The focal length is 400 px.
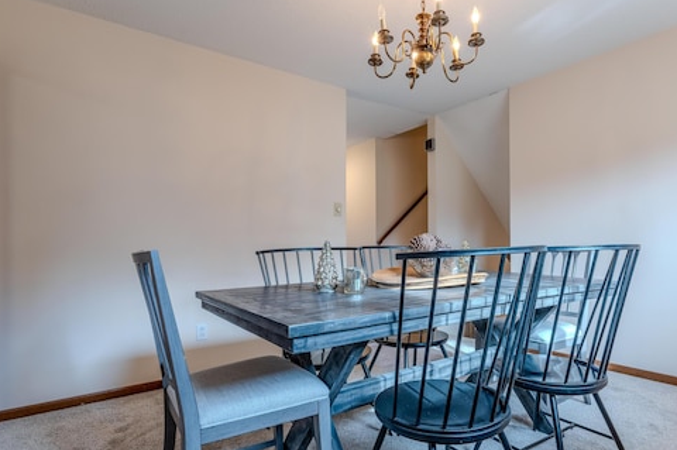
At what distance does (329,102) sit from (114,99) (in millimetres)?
1595

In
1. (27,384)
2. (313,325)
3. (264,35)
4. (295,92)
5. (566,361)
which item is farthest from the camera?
(295,92)

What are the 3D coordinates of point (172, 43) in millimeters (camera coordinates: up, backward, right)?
(1215, -2898, -1094)

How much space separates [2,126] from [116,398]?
65.0 inches

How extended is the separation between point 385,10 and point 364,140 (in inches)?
132

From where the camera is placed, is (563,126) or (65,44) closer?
(65,44)

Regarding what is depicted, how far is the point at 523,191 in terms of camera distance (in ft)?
11.2

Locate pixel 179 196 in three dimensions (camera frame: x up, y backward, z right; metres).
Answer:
(0.18, -2.85, -1.05)

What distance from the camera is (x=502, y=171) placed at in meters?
4.06

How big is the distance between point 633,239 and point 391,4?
224 cm

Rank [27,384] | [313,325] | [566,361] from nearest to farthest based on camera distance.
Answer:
1. [313,325]
2. [566,361]
3. [27,384]

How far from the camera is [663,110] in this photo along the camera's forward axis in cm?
252

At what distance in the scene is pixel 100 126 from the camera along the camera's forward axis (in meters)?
2.64

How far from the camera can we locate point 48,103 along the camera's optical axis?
2.51 meters

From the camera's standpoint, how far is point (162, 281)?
1096mm

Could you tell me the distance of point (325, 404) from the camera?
1275 millimetres

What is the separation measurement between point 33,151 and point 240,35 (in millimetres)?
1393

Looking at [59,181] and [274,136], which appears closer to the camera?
[59,181]

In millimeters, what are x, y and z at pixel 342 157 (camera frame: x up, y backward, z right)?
(587, -3588, 48)

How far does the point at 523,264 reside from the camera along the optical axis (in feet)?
3.42

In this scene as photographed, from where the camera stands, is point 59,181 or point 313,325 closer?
point 313,325

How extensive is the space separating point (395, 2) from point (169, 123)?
1638mm

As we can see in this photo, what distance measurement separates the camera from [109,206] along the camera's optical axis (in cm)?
263
